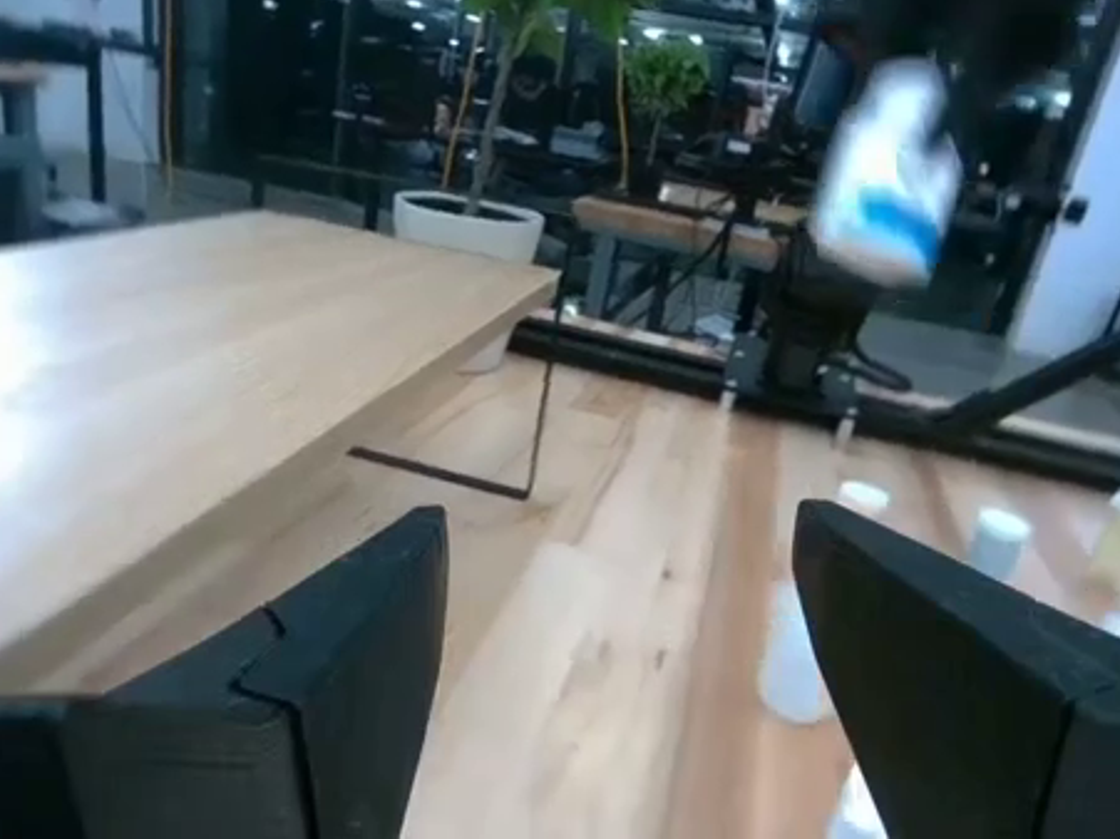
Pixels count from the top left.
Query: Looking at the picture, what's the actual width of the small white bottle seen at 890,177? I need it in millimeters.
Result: Somewhere near 58 millimeters.
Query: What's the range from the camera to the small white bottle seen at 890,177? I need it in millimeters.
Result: Somewhere near 353 millimeters.
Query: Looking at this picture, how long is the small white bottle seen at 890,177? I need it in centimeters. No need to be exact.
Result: Roughly 10 centimeters at its longest.
